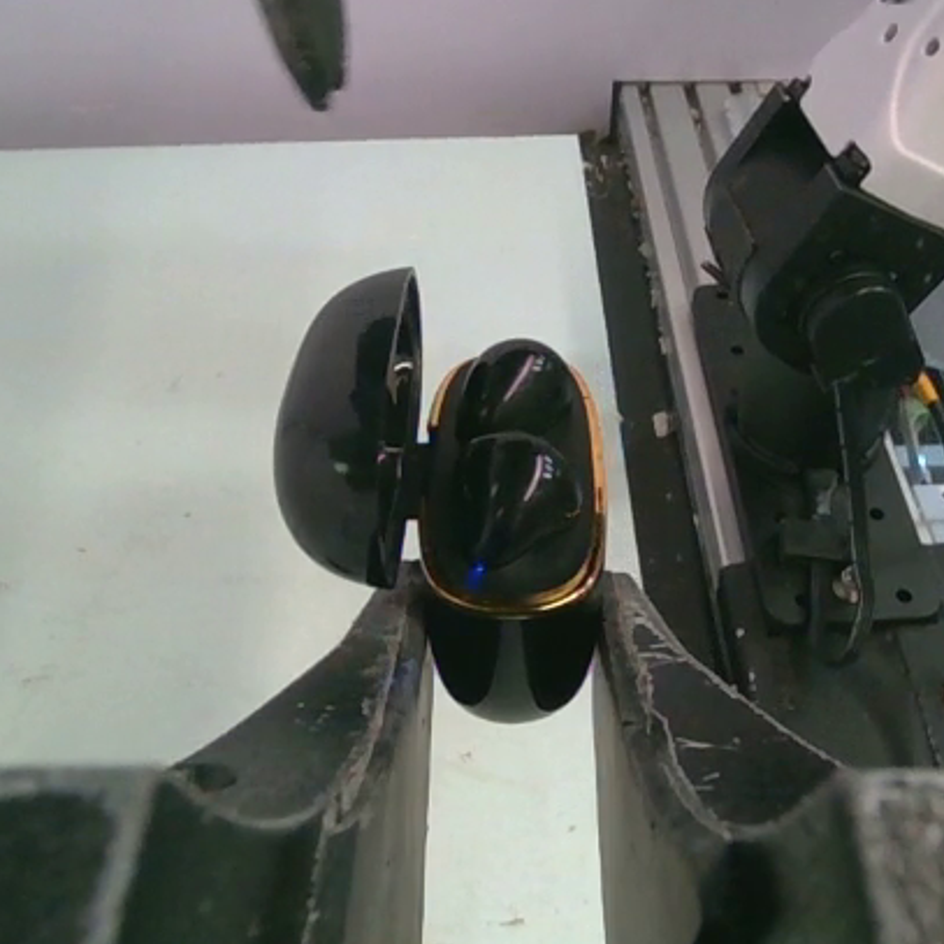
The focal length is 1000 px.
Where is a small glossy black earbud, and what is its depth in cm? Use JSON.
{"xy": [523, 502], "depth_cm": 11.7}
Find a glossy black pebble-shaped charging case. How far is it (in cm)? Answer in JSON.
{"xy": [365, 478], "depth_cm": 10.9}
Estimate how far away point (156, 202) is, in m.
0.564
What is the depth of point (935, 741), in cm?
35.4
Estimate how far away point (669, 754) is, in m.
0.082
